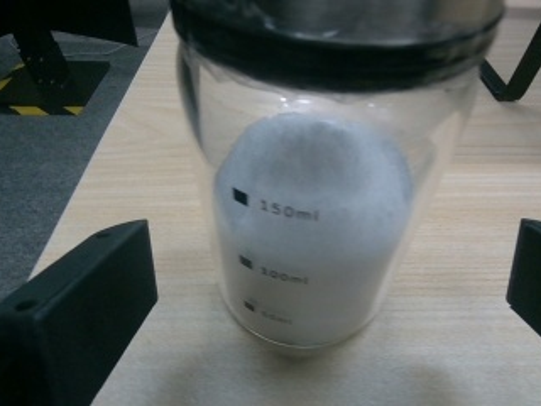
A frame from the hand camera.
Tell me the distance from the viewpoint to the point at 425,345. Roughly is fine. Depth: 147 millimeters.
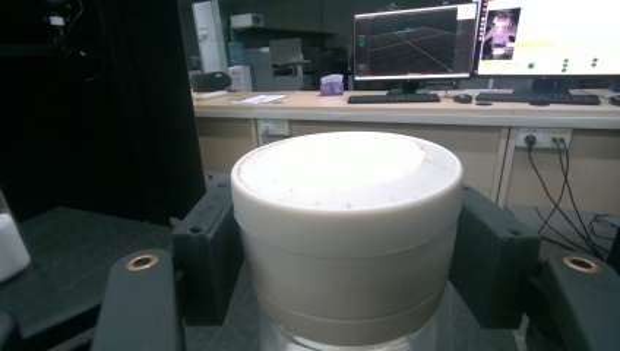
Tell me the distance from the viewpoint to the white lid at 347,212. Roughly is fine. Depth: 57 millimeters.
